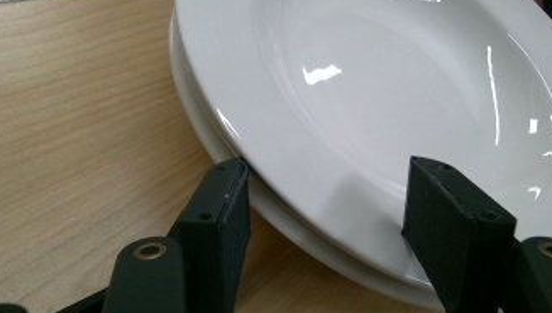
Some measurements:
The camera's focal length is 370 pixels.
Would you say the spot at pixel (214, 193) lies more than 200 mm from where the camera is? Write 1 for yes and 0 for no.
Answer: 0
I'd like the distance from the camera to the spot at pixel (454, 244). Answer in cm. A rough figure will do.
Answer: about 7 cm
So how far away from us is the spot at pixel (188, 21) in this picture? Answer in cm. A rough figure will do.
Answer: about 12 cm
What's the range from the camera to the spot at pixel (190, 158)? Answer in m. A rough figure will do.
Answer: about 0.16 m
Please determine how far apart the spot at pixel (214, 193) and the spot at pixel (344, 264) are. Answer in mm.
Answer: about 46 mm
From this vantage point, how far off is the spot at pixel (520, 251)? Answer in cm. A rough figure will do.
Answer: about 6 cm
